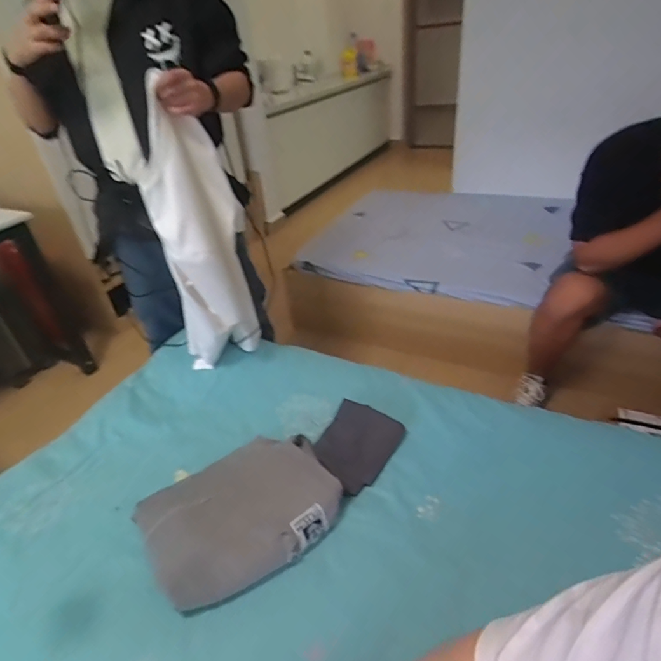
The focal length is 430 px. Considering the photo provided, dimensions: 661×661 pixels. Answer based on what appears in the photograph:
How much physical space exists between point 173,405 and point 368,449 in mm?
579

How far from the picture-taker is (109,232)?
4.074 ft

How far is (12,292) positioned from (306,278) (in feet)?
4.504

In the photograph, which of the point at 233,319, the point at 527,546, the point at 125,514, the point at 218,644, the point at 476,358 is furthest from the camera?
the point at 476,358

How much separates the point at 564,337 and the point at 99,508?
5.047ft

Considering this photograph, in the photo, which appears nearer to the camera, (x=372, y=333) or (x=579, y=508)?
(x=579, y=508)

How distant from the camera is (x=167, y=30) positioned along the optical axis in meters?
1.033

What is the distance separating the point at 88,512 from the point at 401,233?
5.945 feet

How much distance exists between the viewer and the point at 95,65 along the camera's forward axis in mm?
1007

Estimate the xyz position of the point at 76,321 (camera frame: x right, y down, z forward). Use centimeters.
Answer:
(-129.1, -4.4, 216.5)

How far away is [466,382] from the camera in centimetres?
199.0

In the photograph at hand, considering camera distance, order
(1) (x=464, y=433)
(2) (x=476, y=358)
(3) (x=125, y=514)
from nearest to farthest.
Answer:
(3) (x=125, y=514) → (1) (x=464, y=433) → (2) (x=476, y=358)

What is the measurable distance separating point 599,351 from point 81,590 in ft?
5.898

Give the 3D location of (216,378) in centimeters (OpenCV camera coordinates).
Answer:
(-34.0, 14.3, 127.0)

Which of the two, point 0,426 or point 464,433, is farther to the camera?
point 0,426

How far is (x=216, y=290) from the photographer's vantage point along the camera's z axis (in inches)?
42.66

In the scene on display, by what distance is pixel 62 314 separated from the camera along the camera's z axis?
2103 mm

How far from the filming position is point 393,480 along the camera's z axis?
0.930m

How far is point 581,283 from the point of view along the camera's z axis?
1322 mm

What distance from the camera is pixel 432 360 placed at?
6.624ft

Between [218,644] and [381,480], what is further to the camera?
[381,480]

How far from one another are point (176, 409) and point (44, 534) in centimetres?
39.8

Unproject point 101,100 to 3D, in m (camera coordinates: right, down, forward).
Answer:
(-0.553, -0.554, 1.028)
